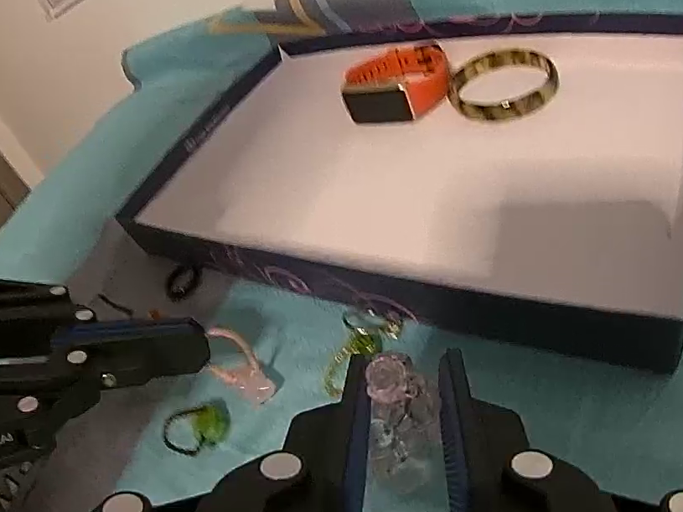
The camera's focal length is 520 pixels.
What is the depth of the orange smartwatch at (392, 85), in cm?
29.2
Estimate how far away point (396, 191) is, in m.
0.247
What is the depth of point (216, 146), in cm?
32.5
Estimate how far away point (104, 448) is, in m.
0.202
